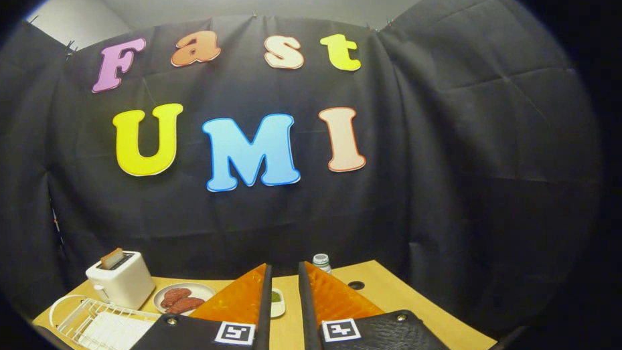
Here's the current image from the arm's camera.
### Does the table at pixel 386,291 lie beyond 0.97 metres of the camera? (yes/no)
no

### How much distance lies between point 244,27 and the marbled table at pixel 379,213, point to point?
The camera can't see the marbled table from here.

